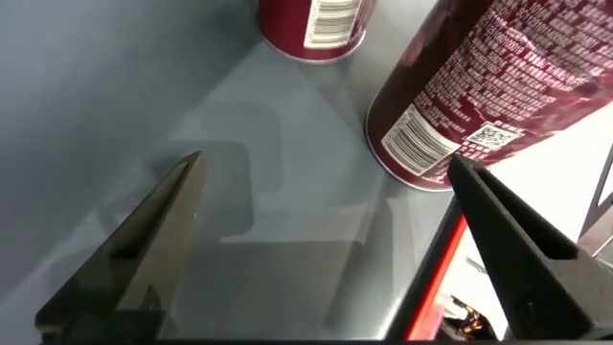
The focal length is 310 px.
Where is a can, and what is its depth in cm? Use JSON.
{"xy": [313, 29], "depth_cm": 15.2}
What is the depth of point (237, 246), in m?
0.135
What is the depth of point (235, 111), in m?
0.157
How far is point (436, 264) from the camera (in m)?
0.144
